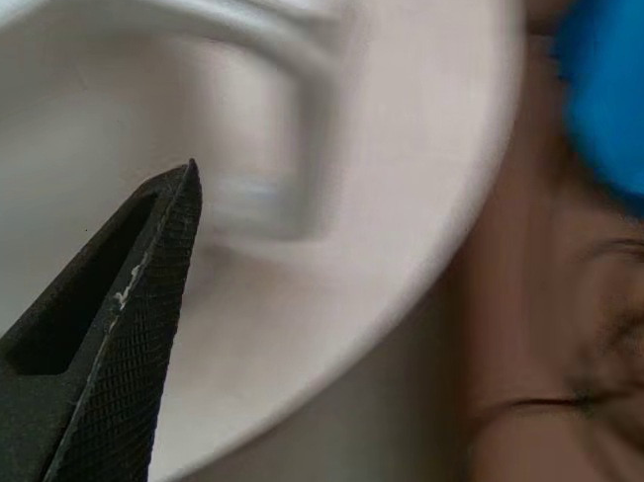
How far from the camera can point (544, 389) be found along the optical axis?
57.2 cm

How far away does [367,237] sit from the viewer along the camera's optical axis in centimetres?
31.2

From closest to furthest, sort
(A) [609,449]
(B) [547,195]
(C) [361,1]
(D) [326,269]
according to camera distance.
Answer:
(D) [326,269] < (C) [361,1] < (A) [609,449] < (B) [547,195]

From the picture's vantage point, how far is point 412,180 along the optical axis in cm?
32.3

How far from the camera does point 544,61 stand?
714 mm

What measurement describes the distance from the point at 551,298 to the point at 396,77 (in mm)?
349

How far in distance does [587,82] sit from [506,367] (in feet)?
0.918

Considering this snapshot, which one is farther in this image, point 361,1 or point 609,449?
point 609,449

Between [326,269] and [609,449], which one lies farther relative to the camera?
[609,449]

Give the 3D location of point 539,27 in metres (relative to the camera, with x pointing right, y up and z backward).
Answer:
(0.288, 0.285, -0.802)

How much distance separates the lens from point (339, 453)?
3.009 feet

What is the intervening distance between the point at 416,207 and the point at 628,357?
0.380 meters

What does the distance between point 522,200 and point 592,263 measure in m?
0.095

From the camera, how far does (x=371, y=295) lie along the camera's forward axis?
0.301 m

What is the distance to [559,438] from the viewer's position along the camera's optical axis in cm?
55.8

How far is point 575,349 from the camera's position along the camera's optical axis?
58.5 cm

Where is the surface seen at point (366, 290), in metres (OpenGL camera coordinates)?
(0.022, -0.023, -0.302)

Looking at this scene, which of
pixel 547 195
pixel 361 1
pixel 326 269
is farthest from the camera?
pixel 547 195

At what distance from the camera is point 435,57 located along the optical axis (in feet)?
1.156

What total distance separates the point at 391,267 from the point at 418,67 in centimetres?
12.0

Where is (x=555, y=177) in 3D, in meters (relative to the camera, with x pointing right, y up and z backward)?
(0.251, 0.069, -0.657)

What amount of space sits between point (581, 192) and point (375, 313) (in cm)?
44.2
